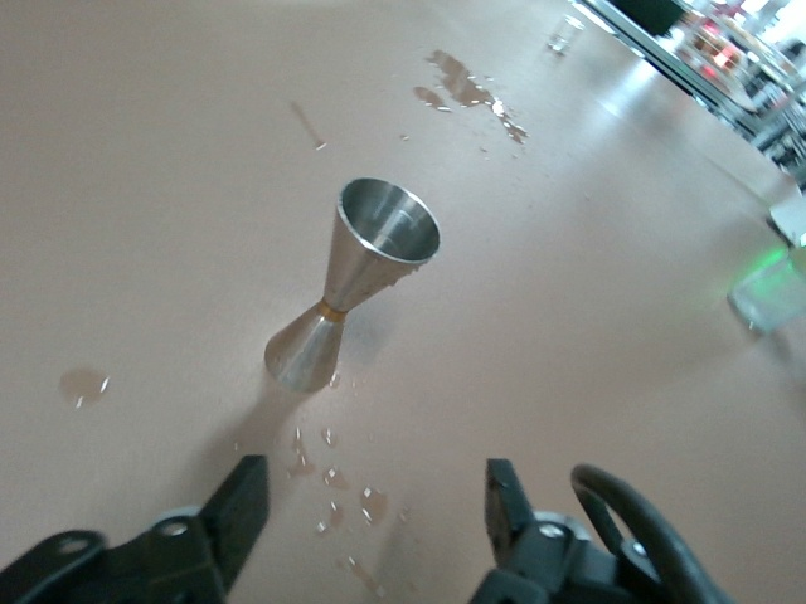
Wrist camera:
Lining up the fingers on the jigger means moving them 1.1cm to the left and 7.0cm up.
